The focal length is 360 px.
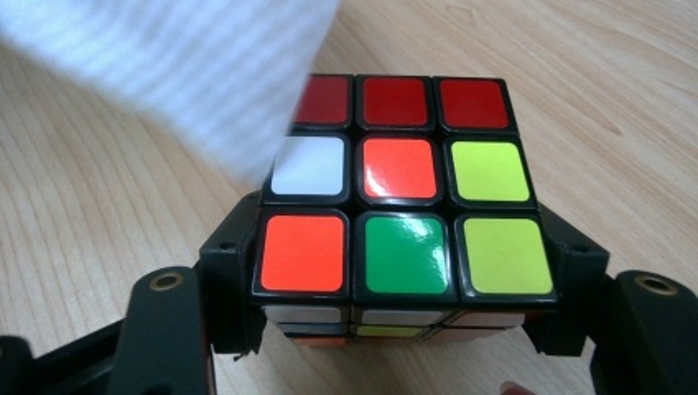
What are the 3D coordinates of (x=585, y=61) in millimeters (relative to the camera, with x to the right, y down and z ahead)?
(123, -70, 184)

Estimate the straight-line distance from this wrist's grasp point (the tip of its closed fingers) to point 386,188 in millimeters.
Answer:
49

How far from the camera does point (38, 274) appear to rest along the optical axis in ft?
0.417

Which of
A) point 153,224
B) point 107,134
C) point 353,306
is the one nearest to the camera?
point 353,306

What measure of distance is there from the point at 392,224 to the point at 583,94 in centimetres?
16.4

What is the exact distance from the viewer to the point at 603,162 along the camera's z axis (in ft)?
0.505

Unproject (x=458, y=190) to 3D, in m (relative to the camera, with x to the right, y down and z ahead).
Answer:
(0.020, -0.001, 0.064)

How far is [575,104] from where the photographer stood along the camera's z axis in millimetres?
170

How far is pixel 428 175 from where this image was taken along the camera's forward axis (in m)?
0.066

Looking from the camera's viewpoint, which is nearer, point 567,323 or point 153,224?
point 567,323

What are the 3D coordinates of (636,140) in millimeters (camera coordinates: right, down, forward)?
(130, -25, 160)

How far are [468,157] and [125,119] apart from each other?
15.8 centimetres

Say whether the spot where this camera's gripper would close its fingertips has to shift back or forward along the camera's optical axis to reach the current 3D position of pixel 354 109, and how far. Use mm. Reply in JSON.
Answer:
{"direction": "back", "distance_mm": 39}

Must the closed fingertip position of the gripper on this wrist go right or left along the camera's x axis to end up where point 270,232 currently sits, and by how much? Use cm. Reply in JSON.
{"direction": "left", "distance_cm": 2.2}

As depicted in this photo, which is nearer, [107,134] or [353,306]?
[353,306]

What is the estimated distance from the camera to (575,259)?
0.199 feet

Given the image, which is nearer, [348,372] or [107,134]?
[348,372]

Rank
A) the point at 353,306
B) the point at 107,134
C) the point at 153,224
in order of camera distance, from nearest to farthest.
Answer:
the point at 353,306
the point at 153,224
the point at 107,134

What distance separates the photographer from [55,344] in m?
0.116

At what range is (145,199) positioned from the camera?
0.142 meters

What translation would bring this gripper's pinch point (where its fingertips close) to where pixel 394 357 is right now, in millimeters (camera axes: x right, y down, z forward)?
(6, 45, 3)

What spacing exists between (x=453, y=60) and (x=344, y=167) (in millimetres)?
144

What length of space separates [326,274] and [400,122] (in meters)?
0.033

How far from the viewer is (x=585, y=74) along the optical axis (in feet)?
0.589

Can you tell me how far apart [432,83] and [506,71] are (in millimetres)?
126

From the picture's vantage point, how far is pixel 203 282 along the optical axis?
64 millimetres

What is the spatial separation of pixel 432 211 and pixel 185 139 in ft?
0.427
